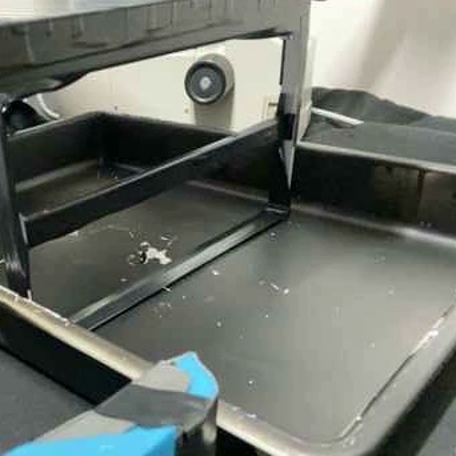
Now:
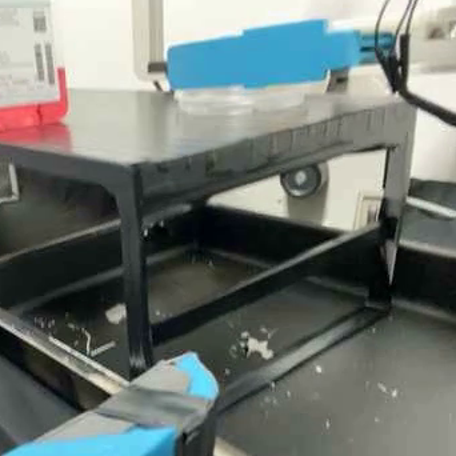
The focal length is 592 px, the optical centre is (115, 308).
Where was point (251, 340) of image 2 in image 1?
[150, 249]
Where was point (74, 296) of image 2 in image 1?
out of view
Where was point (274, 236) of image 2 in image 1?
[176, 144]
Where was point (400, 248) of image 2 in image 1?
[298, 149]
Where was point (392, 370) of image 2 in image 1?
[286, 269]
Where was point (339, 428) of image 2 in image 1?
[230, 326]
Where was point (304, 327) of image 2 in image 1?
[204, 233]
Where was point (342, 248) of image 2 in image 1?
[237, 146]
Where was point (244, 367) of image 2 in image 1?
[140, 274]
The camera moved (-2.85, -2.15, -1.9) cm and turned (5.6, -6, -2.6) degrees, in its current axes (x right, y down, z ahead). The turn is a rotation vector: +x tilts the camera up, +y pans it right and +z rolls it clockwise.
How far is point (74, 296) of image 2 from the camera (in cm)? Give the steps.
Same point in image 1: out of view, so can't triangulate
Depth ≈ 50.4 cm
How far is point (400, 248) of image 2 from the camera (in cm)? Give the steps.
Same point in image 1: (298, 149)
Lens distortion: too large to triangulate
Depth ≈ 44.6 cm
